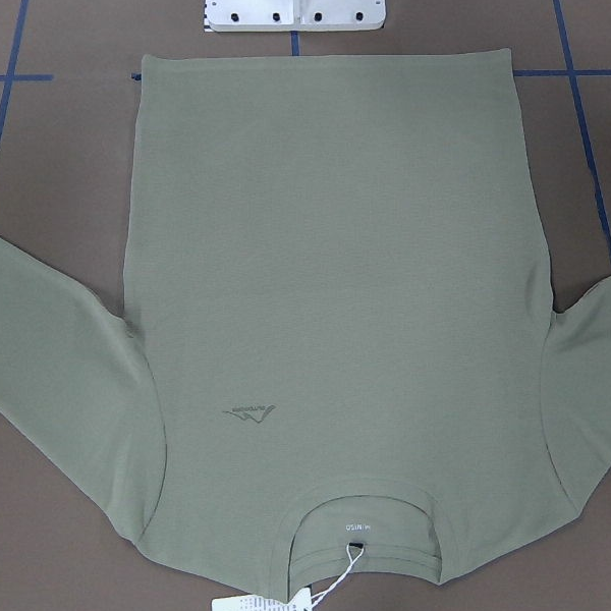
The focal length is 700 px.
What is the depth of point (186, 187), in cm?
91.3
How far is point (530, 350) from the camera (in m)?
0.84
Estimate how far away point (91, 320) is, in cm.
82.8
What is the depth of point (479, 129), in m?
0.97
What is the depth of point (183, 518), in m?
0.75
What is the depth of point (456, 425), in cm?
80.3
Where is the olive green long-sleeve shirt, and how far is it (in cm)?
(338, 291), 86.0 cm
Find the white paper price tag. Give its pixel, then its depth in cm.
(300, 603), 71.6 cm
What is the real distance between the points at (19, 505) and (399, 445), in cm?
41.3
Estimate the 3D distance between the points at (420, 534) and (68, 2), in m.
0.87
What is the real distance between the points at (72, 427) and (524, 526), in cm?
50.7
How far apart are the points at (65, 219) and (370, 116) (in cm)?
42.2
